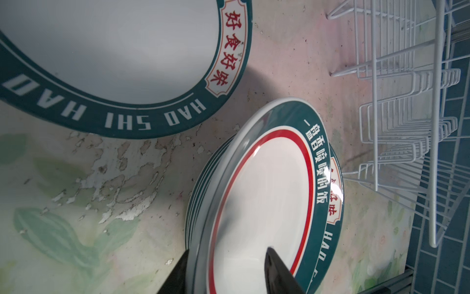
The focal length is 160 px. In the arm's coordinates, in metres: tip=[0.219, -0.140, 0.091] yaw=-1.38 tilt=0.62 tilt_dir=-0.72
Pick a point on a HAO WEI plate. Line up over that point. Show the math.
HAO WEI plate: at (121, 68)
Going straight down, the gripper lands at: (186, 207)
Offset right in the picture ≈ -0.048 m
Offset up in the picture ≈ 0.107 m
Picture right, in the arm's axes = (cos(yaw), sin(yaw)) = (cos(-1.38), sin(-1.38)) = (0.190, -0.982)
Picture up, in the arm's axes = (-sin(yaw), cos(yaw)) = (0.982, 0.190)
Move = offset right × picture right + offset up × picture up = -0.048 × (0.190, -0.982) + 0.107 × (0.982, 0.190) = (0.096, 0.067) m
New position = tip + move = (0.219, -0.140) + (0.096, 0.067) = (0.315, -0.073) m
Distance to move = √(0.096² + 0.067²) = 0.117 m
Already lined up (within 0.02 m)? 0.117 ≥ 0.02, so no
